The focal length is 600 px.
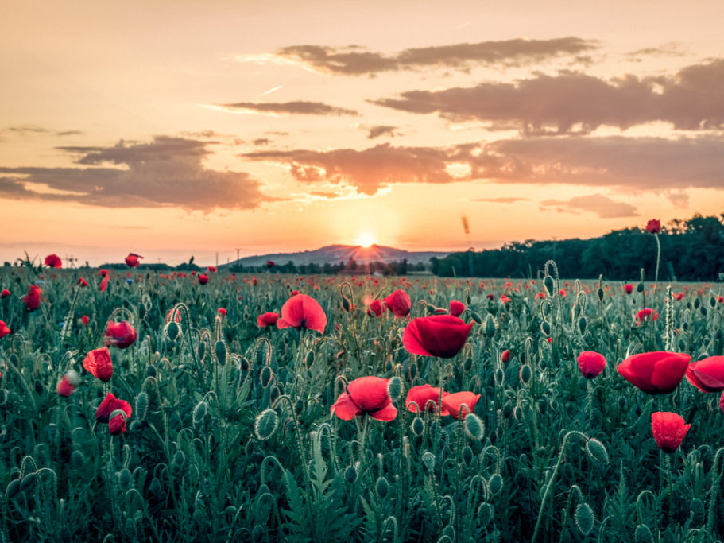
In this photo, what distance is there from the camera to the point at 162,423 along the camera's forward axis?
8.04ft

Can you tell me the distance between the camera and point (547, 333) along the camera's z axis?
3.53m

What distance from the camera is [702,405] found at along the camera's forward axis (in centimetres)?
285

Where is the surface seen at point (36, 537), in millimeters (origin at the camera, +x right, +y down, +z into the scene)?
(-1060, 864, 1971)

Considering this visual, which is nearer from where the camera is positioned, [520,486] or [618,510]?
[618,510]

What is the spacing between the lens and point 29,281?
21.4ft

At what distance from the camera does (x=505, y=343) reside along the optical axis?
3.65 m

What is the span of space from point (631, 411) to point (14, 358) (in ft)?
9.41

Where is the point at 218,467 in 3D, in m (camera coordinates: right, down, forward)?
(-0.47, 0.65, 2.00)

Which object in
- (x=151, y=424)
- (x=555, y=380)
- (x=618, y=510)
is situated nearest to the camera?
(x=618, y=510)

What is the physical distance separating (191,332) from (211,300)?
3.91 meters

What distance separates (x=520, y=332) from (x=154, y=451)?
2.52m

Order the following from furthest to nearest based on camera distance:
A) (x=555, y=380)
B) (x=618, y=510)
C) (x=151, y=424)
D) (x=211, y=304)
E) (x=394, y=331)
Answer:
(x=211, y=304) > (x=394, y=331) > (x=555, y=380) > (x=151, y=424) > (x=618, y=510)

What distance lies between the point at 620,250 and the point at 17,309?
49.5 m

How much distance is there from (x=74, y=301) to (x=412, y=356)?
172 centimetres

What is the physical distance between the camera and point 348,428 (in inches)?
103

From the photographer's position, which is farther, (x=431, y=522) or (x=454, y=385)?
(x=454, y=385)

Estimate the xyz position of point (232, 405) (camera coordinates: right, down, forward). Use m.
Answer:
(-0.48, 0.49, 2.22)

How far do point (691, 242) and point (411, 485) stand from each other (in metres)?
55.3

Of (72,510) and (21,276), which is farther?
(21,276)

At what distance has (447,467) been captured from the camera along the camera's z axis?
227 cm

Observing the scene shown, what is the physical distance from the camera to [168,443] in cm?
227

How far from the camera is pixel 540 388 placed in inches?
97.6
